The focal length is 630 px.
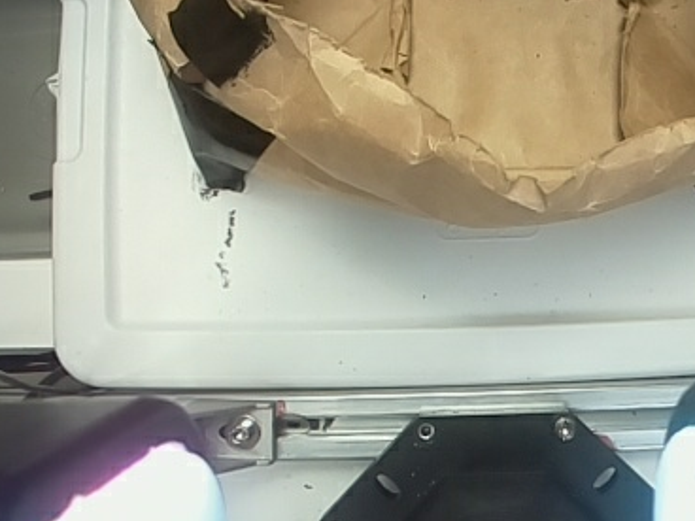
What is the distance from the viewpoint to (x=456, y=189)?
0.17 meters

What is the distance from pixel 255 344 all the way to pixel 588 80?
0.654ft

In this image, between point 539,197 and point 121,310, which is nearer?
point 539,197

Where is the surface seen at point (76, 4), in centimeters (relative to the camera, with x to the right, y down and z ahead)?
(-13.5, -12.6, 30.8)

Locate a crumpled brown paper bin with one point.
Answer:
(482, 165)

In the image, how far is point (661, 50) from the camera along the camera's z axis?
27.3 centimetres

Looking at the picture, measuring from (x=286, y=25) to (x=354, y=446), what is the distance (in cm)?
19.4

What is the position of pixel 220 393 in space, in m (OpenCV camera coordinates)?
(-0.060, 0.062, 0.301)

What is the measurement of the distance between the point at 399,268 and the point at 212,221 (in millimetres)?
91

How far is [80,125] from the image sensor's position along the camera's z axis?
306 millimetres

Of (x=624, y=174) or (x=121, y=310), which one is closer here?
(x=624, y=174)

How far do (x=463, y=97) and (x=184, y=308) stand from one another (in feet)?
0.54

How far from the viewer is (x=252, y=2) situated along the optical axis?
0.544 feet

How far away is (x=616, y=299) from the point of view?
0.908ft

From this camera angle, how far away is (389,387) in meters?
0.29

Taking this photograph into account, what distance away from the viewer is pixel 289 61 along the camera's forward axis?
173 mm

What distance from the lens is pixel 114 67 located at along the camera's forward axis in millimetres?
306
